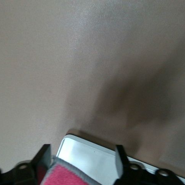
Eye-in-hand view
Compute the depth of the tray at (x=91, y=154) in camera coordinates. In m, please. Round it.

about 0.22 metres

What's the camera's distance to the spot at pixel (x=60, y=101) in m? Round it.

about 0.20 metres

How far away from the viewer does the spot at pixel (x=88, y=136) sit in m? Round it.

about 0.22 metres

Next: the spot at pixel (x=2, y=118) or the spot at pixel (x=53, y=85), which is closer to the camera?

the spot at pixel (x=53, y=85)

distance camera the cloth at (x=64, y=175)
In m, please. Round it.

about 0.13 metres

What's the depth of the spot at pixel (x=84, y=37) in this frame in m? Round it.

about 0.17 metres

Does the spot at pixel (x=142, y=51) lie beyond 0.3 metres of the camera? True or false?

false

